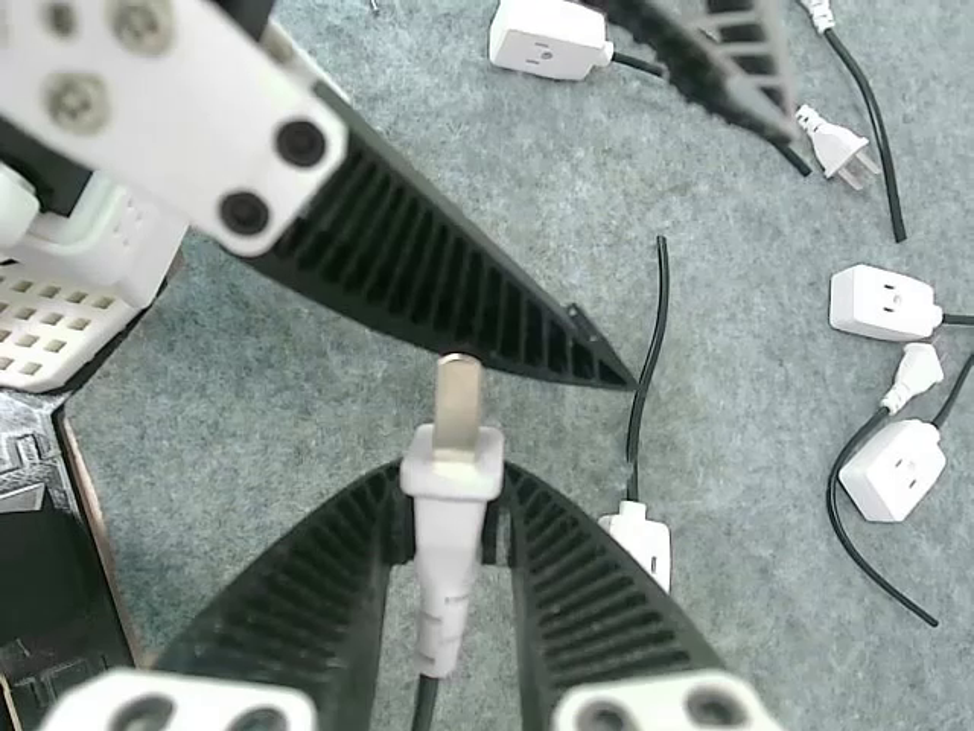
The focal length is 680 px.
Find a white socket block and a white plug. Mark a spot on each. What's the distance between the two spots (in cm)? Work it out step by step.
White socket block: at (894, 471), depth ~ 32.8 cm
White plug: at (553, 38), depth ~ 31.1 cm
Difference in the image plane ~ 25.7 cm
Depth difference = 32.8 - 31.1 = 1.7 cm
Total distance = sqrt(difference in the image plane**2 + depth difference**2) = sqrt(25.7**2 + 1.7**2) = 25.8 cm
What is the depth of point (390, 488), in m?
0.115
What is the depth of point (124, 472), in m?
0.257
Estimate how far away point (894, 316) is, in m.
0.346
